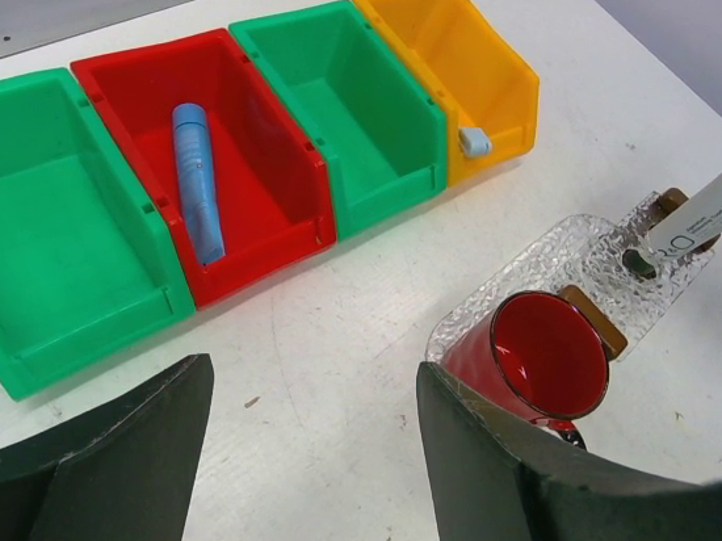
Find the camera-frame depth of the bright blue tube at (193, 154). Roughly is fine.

39 cm

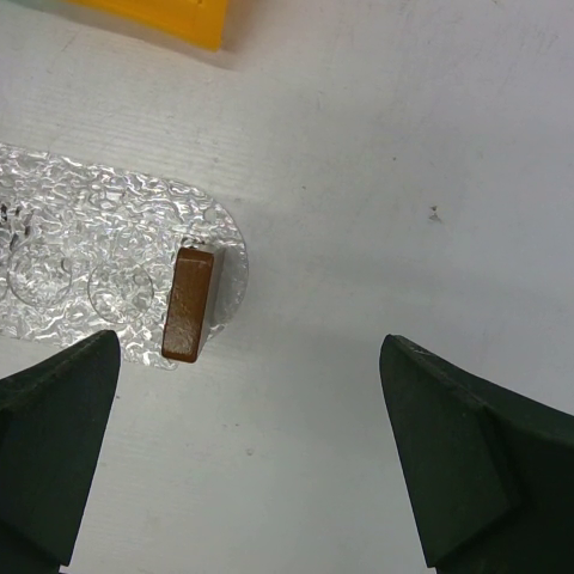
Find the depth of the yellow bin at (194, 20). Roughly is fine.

26 cm

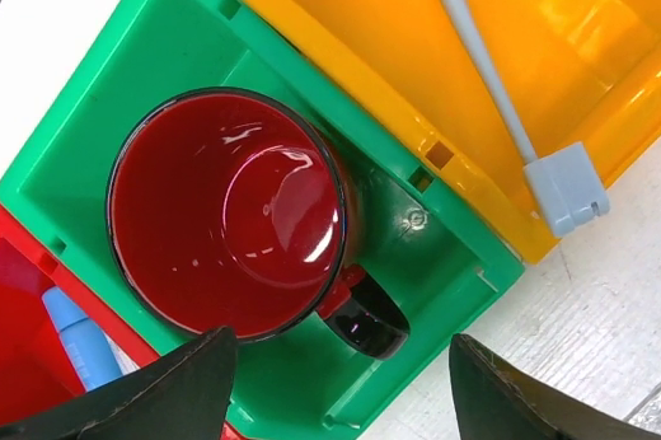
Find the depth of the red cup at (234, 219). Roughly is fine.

21 cm

